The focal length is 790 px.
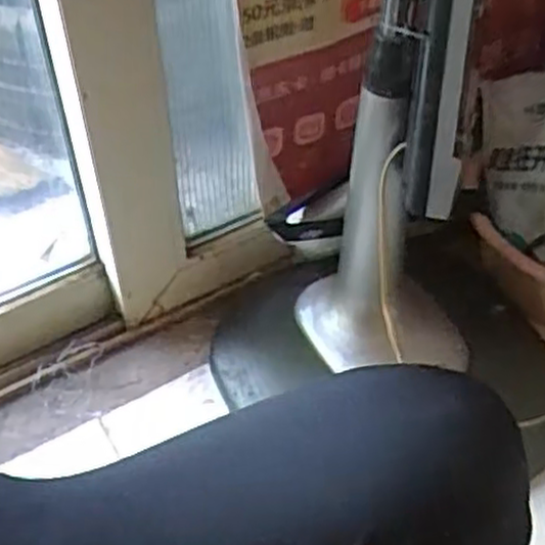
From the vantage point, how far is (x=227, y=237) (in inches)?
38.41

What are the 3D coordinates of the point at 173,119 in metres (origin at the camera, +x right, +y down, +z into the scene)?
(-0.129, -0.200, 1.032)

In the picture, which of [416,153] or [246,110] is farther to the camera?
[246,110]

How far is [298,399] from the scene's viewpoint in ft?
1.255

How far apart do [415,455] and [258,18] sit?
1.764 feet

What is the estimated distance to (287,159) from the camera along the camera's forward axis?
0.999 m

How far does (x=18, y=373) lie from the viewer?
96.3 cm

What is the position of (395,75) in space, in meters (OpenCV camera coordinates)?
(0.106, -0.171, 0.687)

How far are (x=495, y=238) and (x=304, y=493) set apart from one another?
25.08 inches

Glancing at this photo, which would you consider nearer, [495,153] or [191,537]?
[191,537]

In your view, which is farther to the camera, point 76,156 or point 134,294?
point 134,294

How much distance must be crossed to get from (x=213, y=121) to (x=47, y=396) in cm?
39.8

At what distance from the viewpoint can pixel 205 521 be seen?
13.60 inches

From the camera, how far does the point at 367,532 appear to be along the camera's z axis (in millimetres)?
325

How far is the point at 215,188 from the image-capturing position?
45.37 inches

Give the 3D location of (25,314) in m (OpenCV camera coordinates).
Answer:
(-0.302, 0.051, 0.969)

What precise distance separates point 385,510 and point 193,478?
0.295 ft

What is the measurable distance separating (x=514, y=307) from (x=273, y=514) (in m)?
0.627

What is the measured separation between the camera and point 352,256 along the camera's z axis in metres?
0.898

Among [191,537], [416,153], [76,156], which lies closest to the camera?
[191,537]

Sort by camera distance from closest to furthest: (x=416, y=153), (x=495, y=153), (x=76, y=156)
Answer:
(x=416, y=153) < (x=76, y=156) < (x=495, y=153)

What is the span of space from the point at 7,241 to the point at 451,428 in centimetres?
95.0

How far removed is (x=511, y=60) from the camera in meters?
1.072
